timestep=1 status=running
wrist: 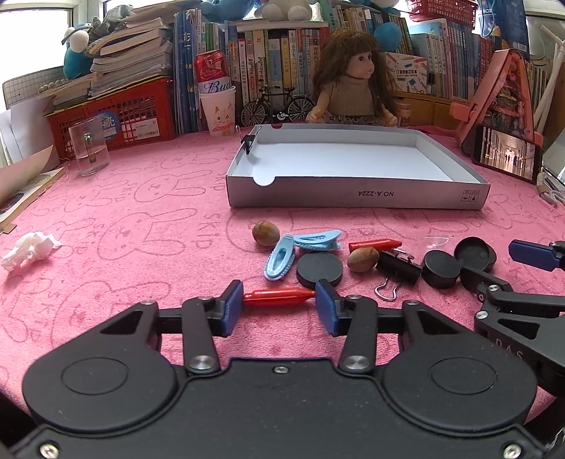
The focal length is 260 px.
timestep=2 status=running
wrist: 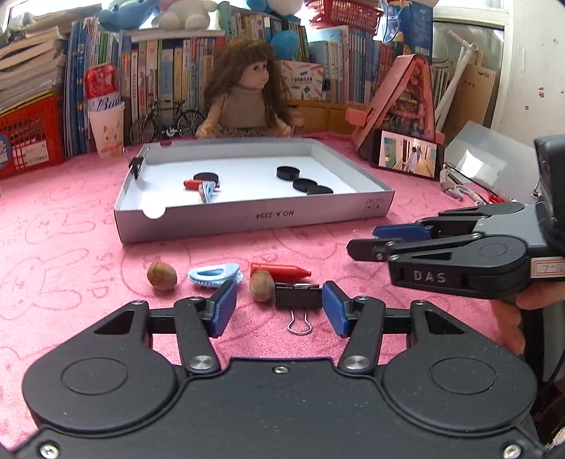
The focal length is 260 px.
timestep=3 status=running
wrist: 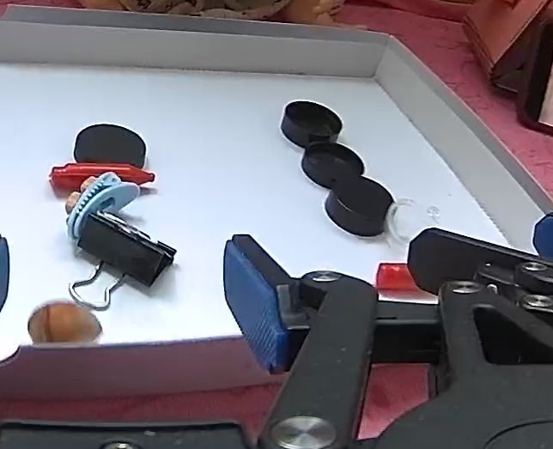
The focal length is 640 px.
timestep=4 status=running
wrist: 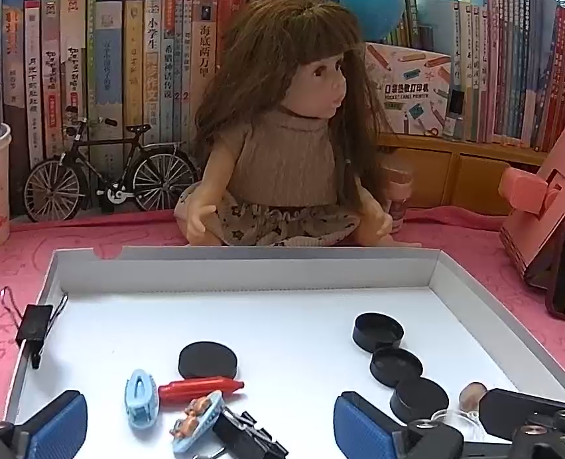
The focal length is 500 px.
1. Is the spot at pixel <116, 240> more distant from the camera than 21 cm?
Yes.
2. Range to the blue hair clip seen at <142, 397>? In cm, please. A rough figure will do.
22 cm.
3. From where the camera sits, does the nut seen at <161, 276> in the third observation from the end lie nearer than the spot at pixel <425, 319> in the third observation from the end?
No.
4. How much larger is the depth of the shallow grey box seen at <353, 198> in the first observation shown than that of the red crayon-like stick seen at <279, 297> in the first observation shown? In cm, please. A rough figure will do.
10 cm.
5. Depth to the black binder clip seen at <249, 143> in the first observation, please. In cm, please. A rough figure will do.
36 cm.
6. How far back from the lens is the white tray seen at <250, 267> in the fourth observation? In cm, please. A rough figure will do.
36 cm.
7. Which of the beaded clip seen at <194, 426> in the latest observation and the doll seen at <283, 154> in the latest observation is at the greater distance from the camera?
The doll.
